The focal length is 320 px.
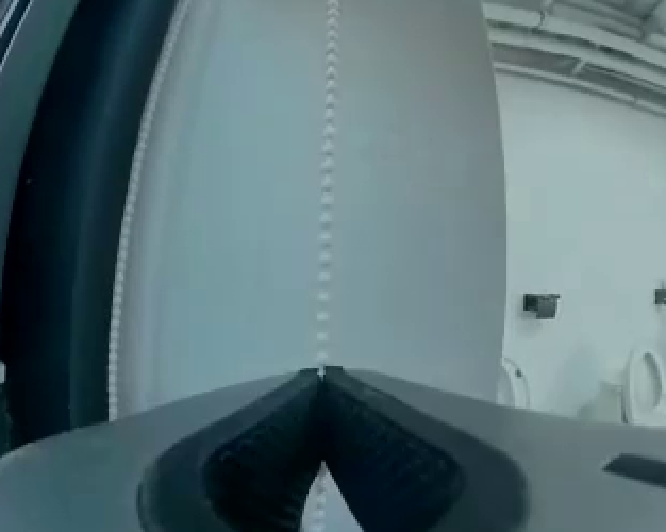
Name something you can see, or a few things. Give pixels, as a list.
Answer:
- dark-framed window (32, 316)

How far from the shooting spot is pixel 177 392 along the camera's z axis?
173mm

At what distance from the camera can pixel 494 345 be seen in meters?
0.169

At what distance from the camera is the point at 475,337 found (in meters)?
0.169

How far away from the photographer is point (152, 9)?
0.146 m

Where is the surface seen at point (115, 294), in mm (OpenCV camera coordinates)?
(-129, 21, 169)

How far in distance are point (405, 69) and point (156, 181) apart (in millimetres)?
167

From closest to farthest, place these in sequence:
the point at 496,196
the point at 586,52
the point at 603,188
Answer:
the point at 496,196 → the point at 586,52 → the point at 603,188

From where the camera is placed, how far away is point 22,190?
0.133 meters

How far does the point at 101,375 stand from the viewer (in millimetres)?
159

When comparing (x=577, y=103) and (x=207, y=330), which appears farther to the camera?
(x=577, y=103)

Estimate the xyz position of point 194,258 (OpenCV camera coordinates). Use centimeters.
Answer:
(-7.8, -0.3, 17.2)

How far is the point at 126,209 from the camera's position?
0.170 meters

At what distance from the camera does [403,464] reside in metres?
0.078

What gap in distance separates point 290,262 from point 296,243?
0.011m

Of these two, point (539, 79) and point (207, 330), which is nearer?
point (207, 330)

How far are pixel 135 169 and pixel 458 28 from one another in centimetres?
22.9
